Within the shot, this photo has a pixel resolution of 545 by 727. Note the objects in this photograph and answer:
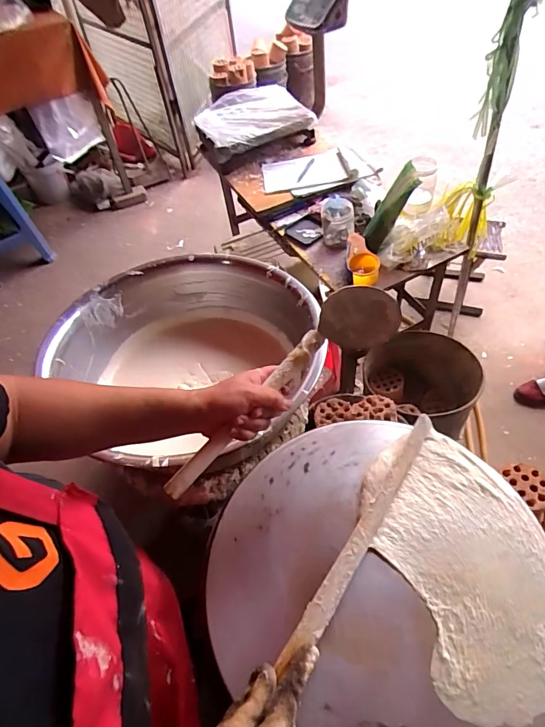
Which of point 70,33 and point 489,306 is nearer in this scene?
point 489,306

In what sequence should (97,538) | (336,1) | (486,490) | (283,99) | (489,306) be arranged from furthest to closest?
(489,306)
(283,99)
(336,1)
(486,490)
(97,538)

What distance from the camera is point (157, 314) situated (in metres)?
1.097

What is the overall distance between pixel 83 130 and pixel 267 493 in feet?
8.452

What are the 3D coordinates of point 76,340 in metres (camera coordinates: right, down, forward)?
(-0.423, -0.048, 0.937)

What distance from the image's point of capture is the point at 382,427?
58.2cm

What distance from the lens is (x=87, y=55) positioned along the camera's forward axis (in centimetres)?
221.5

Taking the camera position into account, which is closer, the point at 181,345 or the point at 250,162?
the point at 181,345

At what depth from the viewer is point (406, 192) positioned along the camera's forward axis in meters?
1.034

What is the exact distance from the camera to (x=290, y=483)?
546mm

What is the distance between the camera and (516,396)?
155.6cm

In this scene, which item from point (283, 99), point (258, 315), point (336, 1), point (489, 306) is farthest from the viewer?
point (489, 306)

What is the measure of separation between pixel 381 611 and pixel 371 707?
8.4 centimetres

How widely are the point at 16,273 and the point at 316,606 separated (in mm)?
2584

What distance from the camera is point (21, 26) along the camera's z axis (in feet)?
7.073

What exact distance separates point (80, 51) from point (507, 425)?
8.556ft

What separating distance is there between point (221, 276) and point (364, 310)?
0.595 meters

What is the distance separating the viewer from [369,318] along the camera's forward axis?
53.3cm

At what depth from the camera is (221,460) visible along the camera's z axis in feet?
2.778

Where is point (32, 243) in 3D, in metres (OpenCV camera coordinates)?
(-1.314, -0.657, 2.412)

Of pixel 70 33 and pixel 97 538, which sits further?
pixel 70 33

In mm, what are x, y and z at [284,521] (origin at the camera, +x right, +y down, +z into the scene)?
(15, 195, 516)

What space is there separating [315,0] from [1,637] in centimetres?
179.0
